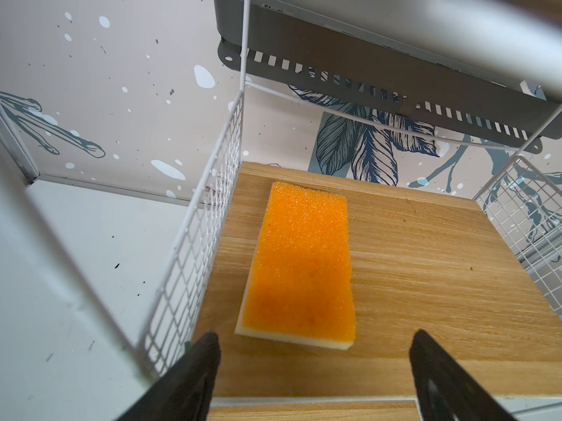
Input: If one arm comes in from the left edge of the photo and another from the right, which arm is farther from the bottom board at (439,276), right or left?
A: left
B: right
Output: A
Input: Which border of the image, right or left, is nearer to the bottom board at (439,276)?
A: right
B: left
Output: A
